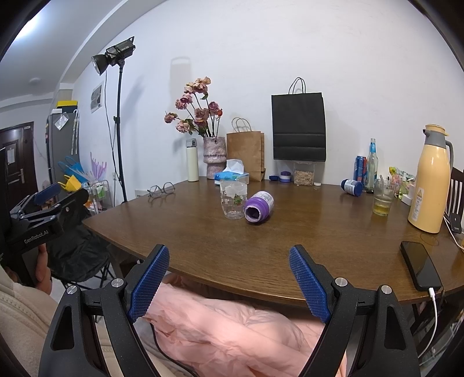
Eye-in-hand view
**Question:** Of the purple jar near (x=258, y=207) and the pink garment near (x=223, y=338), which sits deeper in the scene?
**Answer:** the purple jar

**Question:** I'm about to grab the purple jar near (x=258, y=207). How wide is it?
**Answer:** approximately 2.5 inches

